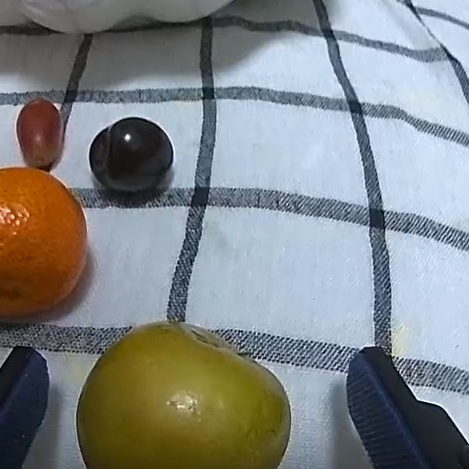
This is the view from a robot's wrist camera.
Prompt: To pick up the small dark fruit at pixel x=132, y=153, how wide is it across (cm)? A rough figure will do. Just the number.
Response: 3

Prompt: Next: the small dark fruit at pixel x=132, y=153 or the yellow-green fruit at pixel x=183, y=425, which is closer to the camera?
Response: yellow-green fruit

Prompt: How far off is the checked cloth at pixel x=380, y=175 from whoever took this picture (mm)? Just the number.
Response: 180

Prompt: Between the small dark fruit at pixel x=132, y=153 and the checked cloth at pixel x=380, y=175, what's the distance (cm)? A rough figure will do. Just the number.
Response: 9

